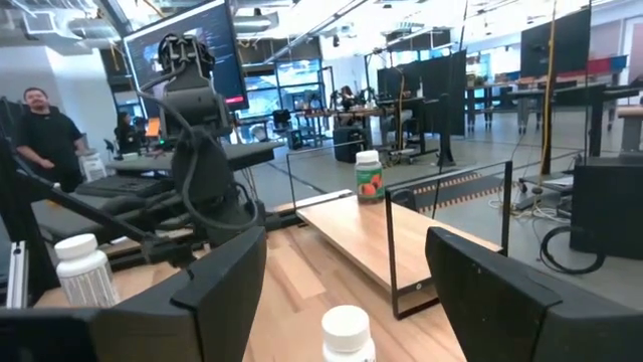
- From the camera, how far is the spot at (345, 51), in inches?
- ~198.8 in
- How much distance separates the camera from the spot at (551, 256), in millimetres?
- ~1861 mm
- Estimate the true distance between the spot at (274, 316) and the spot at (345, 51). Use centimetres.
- ~511.5 cm
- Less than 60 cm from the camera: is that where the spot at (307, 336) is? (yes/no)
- Yes
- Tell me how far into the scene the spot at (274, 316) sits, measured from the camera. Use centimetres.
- ~46.9 cm
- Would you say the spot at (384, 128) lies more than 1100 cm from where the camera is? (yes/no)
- No
